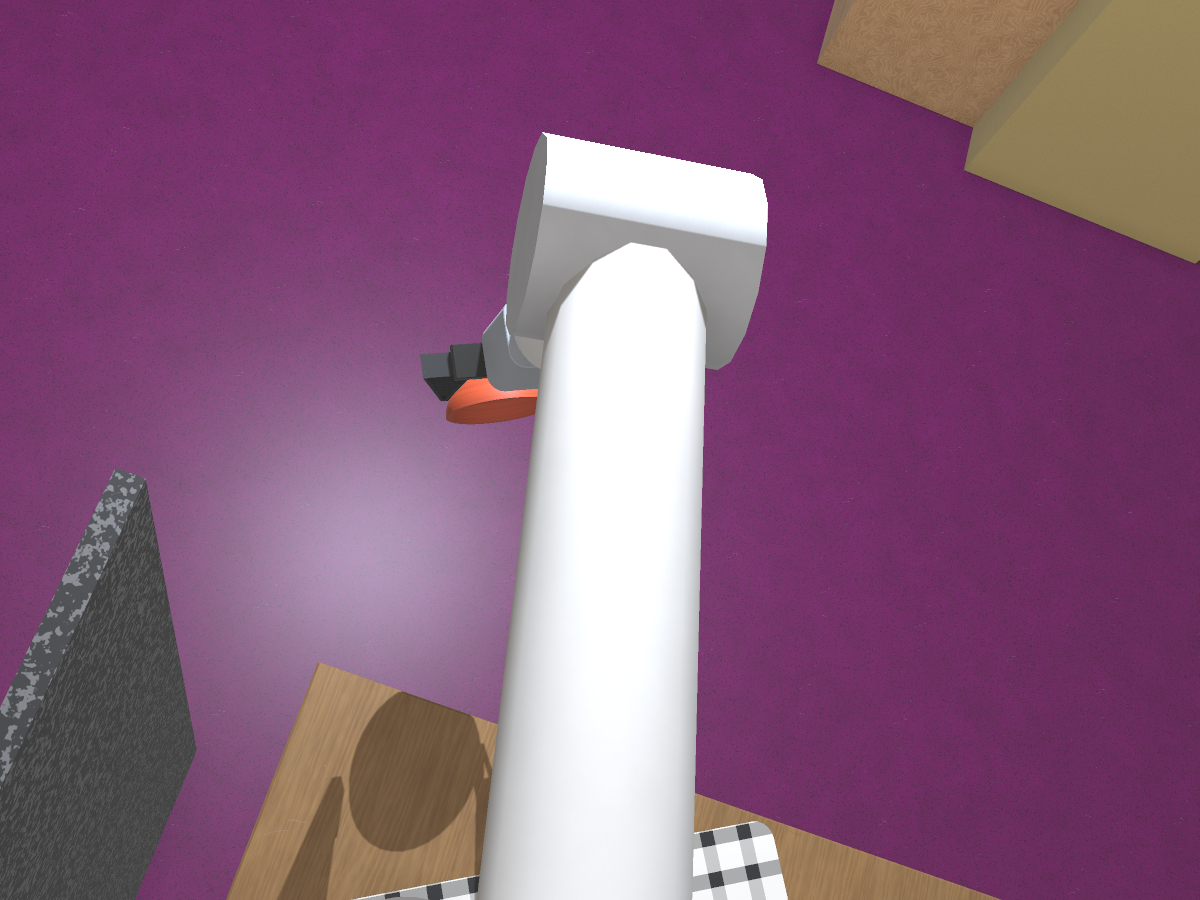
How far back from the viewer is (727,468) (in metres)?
2.214

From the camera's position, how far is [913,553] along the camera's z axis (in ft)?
7.341

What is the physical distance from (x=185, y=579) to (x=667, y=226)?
1421 mm

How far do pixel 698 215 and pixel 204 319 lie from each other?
60.15 inches

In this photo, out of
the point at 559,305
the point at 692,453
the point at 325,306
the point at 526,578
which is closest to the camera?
the point at 526,578

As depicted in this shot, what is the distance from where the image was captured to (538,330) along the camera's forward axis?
736 millimetres

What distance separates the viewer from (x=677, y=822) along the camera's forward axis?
21.11 inches

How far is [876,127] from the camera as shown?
8.295 ft

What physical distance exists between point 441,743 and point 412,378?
3.458ft

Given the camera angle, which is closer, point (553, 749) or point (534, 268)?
point (553, 749)

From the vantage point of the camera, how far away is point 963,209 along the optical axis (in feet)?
8.228

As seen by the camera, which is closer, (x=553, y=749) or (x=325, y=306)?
(x=553, y=749)

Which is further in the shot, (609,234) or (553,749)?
(609,234)

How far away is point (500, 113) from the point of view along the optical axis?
2352 millimetres

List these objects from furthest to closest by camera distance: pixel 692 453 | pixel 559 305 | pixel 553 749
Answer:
1. pixel 559 305
2. pixel 692 453
3. pixel 553 749

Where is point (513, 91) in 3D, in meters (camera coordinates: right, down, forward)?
(-0.147, -0.608, 2.373)

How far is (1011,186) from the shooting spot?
2.539 metres

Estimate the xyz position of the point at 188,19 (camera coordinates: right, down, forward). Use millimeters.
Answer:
(-669, -700, 2276)

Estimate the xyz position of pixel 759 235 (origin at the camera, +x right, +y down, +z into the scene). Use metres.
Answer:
(0.082, -0.110, 0.720)

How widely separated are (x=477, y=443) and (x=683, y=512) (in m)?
1.525

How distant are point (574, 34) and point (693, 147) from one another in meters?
0.290

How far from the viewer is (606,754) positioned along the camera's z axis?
0.535m
